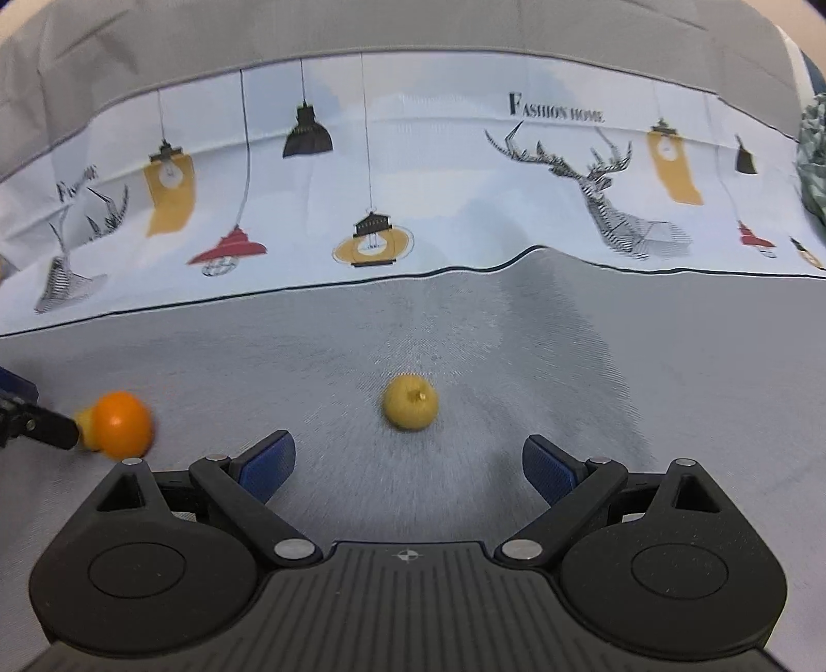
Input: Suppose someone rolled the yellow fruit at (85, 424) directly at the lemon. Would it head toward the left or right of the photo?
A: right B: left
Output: A
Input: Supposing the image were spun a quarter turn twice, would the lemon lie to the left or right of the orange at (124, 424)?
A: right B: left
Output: B
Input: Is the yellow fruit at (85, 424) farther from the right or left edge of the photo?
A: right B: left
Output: A
